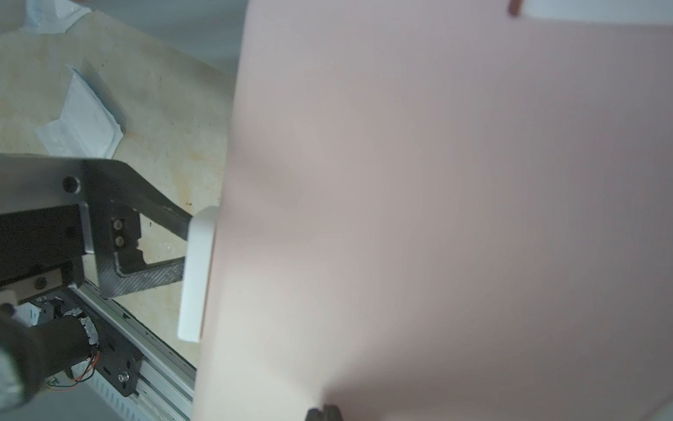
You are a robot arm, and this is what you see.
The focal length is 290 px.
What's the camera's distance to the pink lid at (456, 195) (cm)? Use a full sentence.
The pink lid at (456, 195) sits 7 cm from the camera.
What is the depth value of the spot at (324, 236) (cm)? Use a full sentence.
Looking through the camera, the spot at (324, 236) is about 8 cm away.
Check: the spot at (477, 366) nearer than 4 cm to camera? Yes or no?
no
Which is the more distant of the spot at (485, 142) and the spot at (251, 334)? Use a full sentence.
Between the spot at (485, 142) and the spot at (251, 334), the object deeper in the scene is the spot at (251, 334).
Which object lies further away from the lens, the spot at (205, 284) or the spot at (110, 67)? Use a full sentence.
Of the two, the spot at (205, 284) and the spot at (110, 67), the farther is the spot at (110, 67).
